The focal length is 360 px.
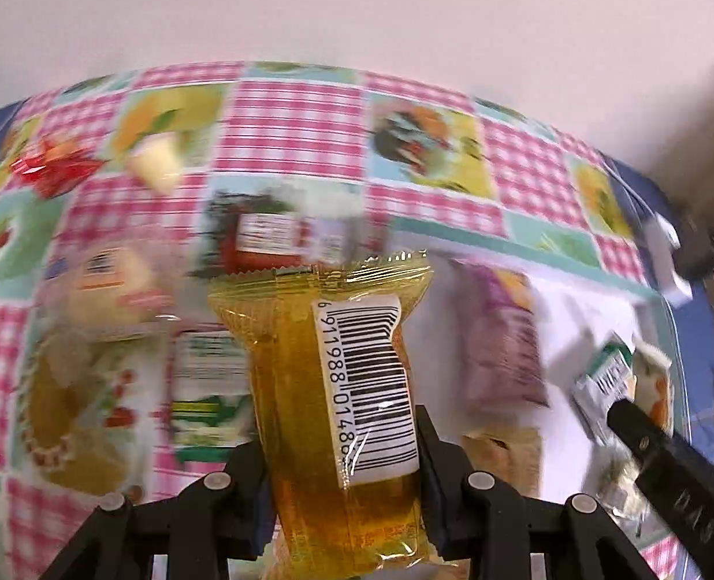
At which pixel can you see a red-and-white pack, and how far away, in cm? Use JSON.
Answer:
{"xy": [271, 242], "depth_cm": 20.6}

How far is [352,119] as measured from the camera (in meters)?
0.298

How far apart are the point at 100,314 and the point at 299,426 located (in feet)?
0.457

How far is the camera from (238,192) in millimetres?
248

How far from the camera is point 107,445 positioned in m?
0.153

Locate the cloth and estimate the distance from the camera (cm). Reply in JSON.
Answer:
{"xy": [300, 118], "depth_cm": 28.9}

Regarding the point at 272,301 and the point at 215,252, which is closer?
the point at 272,301

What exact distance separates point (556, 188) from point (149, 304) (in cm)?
38.7

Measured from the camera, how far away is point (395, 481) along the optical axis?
0.081 metres

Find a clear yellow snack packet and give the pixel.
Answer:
(300,367)

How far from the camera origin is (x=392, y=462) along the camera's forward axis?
82 mm

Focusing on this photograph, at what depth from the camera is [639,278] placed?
0.307 meters

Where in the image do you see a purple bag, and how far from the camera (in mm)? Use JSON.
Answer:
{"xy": [505, 344], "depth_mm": 184}

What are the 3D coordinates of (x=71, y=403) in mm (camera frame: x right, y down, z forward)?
(-176, 65, 158)

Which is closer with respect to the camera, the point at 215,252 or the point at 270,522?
the point at 270,522

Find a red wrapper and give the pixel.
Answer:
(49, 167)

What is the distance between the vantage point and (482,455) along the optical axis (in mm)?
159

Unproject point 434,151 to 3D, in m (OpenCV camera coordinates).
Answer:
(0.072, -0.129, 0.304)

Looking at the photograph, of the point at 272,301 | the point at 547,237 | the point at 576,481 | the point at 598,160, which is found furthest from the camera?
the point at 598,160

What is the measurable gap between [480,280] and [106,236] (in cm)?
26.2

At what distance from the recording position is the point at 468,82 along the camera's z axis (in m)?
0.347
